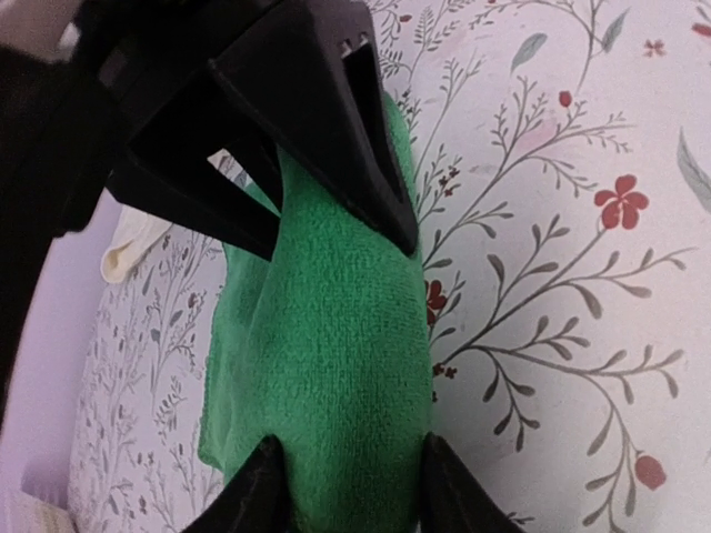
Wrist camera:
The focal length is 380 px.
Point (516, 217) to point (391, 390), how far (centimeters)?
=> About 7.2 centimeters
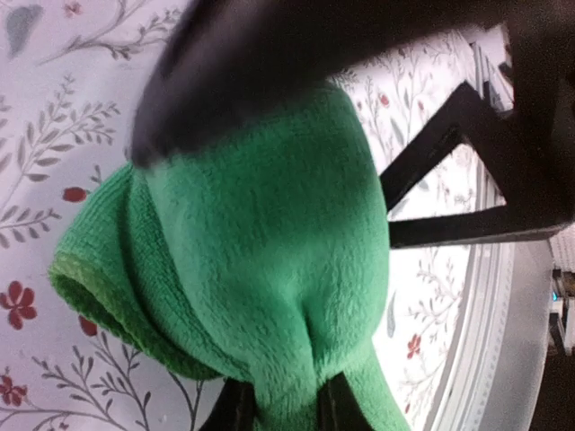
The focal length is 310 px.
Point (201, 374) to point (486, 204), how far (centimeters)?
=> About 33.7 centimeters
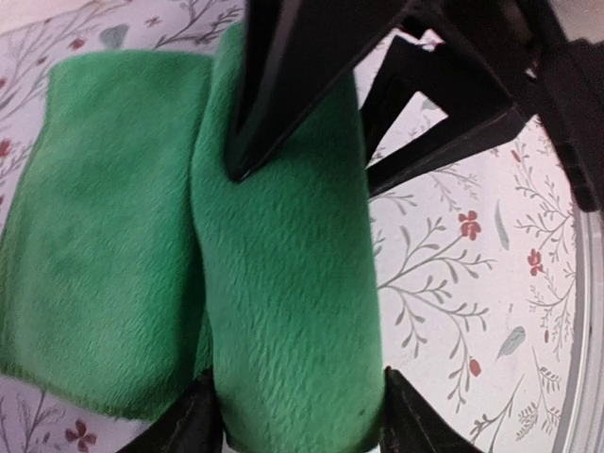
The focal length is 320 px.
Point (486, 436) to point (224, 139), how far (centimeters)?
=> About 19.1 centimeters
